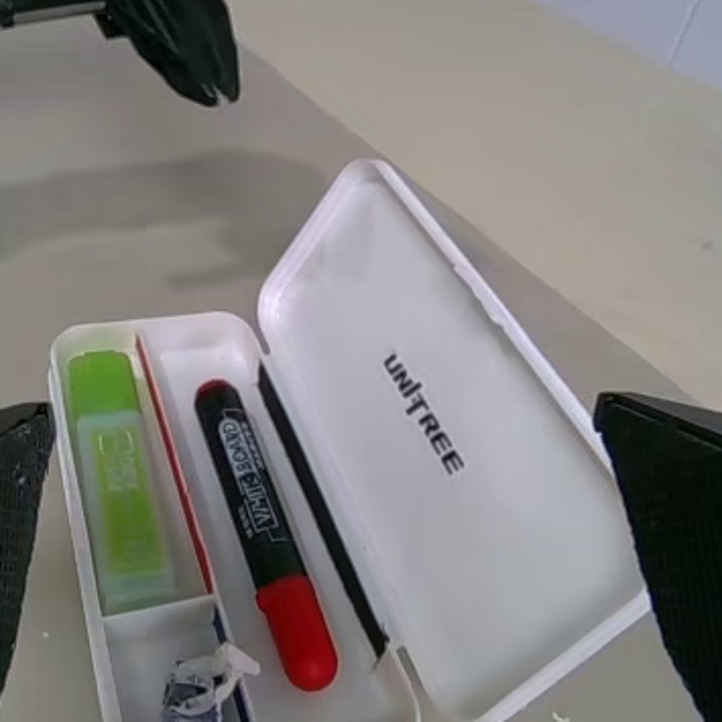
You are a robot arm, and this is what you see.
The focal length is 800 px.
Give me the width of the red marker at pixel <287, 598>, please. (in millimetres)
17 millimetres

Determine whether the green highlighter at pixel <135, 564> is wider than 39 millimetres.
No

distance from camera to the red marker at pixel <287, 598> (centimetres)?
25.8 centimetres

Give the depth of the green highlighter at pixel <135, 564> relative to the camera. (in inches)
10.8 inches

